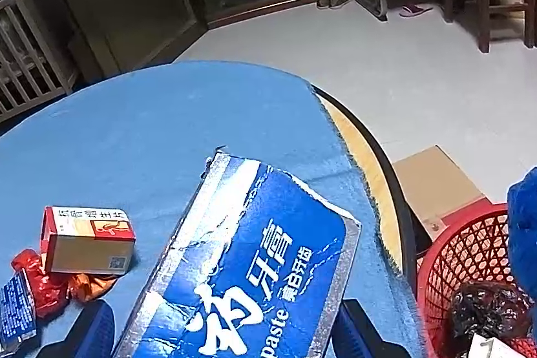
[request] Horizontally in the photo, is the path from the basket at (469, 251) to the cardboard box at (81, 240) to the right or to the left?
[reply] Left.
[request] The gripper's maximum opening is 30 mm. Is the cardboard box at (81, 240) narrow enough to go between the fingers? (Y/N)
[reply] N.
